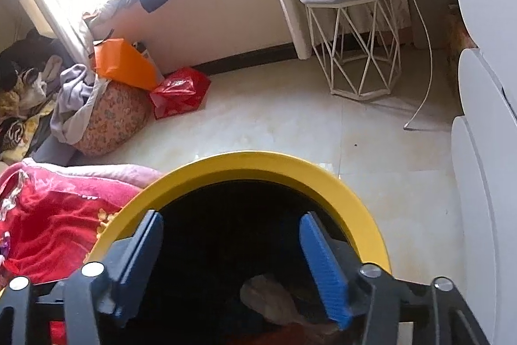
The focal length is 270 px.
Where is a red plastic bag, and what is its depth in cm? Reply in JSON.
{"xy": [181, 91], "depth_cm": 144.9}
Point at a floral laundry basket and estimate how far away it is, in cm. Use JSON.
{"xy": [122, 109], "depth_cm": 146.0}
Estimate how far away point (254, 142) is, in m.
1.083
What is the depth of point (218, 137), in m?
1.198
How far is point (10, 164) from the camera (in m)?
1.270
